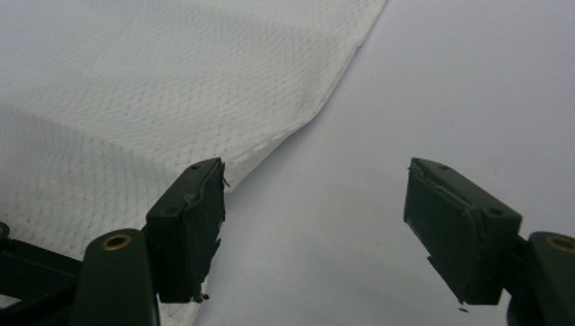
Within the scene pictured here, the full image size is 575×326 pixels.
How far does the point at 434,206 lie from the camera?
8.4 centimetres

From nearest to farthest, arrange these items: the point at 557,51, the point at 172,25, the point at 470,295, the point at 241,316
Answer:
the point at 470,295 → the point at 241,316 → the point at 557,51 → the point at 172,25

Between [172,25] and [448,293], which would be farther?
[172,25]

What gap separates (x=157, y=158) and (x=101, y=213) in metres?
0.04

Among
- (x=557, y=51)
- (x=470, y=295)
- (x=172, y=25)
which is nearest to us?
(x=470, y=295)

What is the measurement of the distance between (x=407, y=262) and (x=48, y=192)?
0.21 metres

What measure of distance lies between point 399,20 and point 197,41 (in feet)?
0.54

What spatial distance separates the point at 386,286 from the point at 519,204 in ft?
0.28

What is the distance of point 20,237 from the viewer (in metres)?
0.17

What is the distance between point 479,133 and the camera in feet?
0.61

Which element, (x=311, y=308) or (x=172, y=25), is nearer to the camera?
(x=311, y=308)

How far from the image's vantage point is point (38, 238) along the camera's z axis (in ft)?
0.55

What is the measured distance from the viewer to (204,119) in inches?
8.01

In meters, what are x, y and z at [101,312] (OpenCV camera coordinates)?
(-0.031, 0.025, 0.051)

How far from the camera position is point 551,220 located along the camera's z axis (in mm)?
156

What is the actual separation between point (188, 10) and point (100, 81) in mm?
100

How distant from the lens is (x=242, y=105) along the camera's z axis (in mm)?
208

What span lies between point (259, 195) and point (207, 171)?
85 millimetres

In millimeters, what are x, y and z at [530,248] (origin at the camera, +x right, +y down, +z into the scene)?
(51, 18, 63)

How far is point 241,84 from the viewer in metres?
0.22

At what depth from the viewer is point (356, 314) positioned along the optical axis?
141 millimetres

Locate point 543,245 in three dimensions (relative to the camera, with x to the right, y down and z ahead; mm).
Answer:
(53, 17, 62)

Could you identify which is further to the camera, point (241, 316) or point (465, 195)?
point (241, 316)
